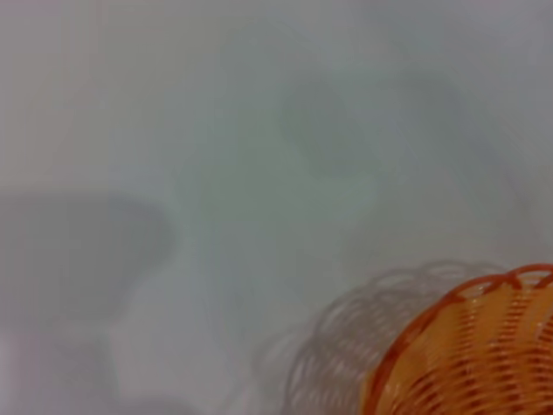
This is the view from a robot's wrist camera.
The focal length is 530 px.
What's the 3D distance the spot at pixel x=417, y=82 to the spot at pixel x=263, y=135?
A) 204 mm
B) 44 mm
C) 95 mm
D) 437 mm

C

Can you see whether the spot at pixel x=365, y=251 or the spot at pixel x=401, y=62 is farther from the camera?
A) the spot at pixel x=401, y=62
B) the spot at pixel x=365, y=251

A

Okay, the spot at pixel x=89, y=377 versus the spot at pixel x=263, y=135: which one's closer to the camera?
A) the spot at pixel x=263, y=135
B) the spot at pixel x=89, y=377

B

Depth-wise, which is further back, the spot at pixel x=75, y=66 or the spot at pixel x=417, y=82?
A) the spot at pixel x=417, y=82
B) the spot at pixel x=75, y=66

A

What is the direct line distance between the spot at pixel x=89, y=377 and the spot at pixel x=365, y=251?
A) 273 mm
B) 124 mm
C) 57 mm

B

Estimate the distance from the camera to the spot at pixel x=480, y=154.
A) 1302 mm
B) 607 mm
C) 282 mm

C

